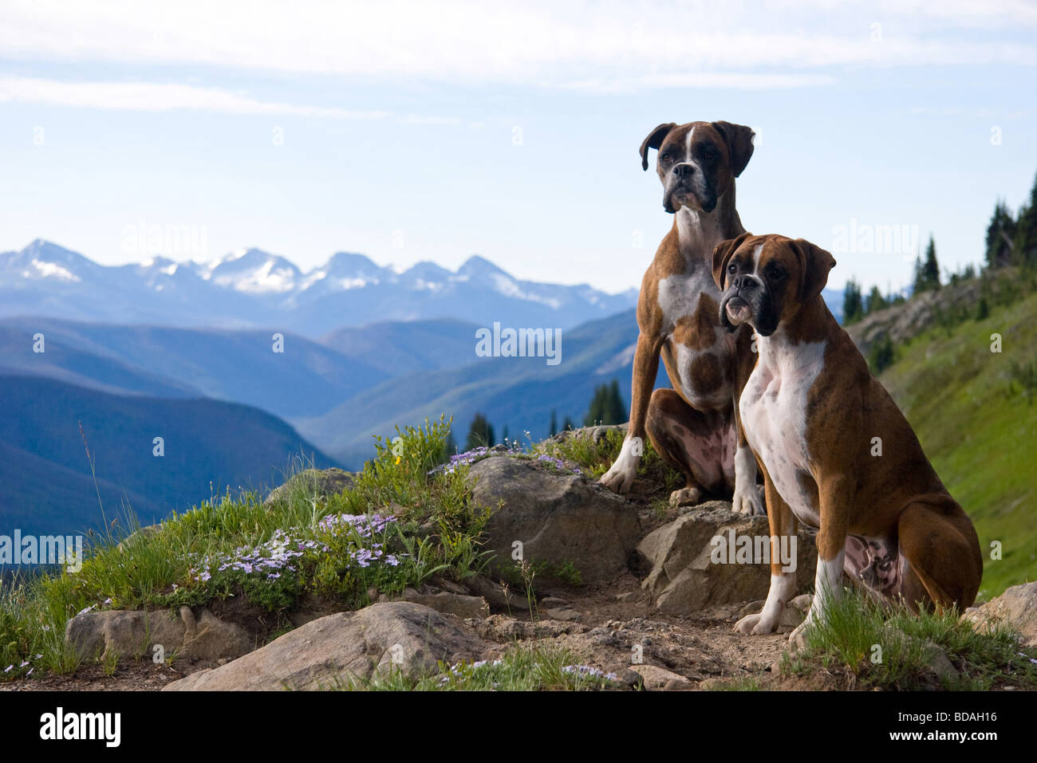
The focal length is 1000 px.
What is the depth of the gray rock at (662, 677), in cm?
594.5
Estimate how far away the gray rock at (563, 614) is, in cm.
824.2
